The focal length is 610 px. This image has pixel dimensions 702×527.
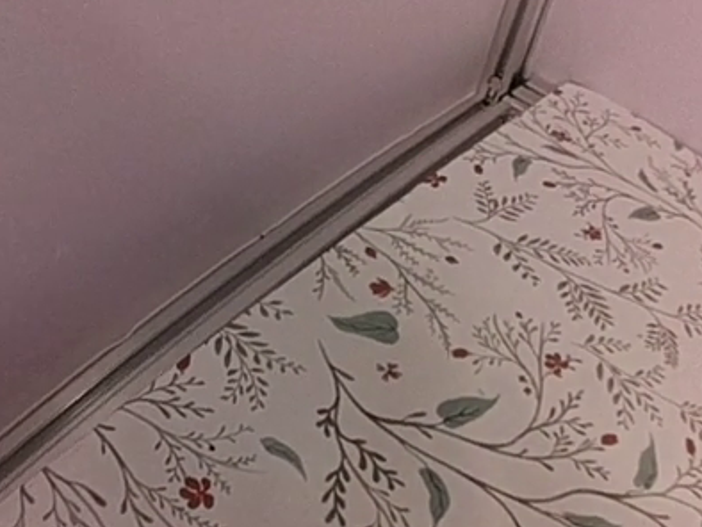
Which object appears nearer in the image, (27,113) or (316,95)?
(27,113)

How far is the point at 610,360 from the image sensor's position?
0.297 metres

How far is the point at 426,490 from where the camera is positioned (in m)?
0.236

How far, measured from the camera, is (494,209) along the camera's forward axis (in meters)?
0.365

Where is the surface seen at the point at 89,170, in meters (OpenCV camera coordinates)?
(-0.107, -0.040, 0.233)

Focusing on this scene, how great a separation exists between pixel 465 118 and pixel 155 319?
295mm

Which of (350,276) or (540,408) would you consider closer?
(540,408)

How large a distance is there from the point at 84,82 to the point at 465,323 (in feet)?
0.680

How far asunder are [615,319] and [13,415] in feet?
1.058

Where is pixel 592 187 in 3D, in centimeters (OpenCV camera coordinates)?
(16.7, -5.5, 40.0)

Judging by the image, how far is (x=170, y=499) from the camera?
218 millimetres

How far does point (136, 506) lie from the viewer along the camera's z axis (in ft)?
0.699

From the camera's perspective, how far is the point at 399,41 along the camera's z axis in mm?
380

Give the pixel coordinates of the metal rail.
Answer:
(253, 266)

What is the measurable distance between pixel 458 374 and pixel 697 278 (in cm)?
19.9

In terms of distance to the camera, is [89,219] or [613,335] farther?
[613,335]

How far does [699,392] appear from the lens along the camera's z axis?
29.2cm

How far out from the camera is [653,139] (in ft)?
1.533
